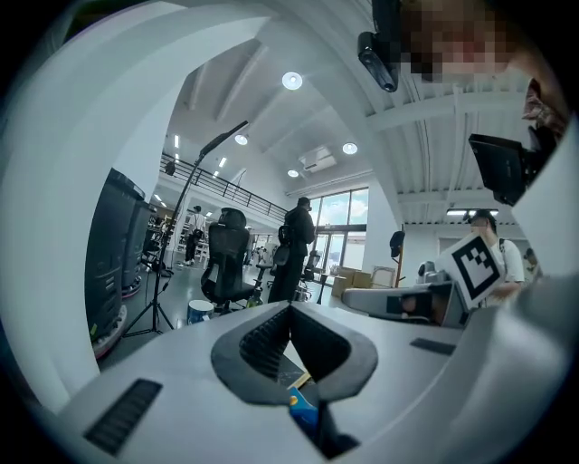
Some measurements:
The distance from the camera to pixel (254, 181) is 6.6 metres.
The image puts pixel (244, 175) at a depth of 6.3 metres.
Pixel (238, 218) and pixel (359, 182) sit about 5.6 metres from each other.
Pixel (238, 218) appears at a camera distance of 1.1 metres.
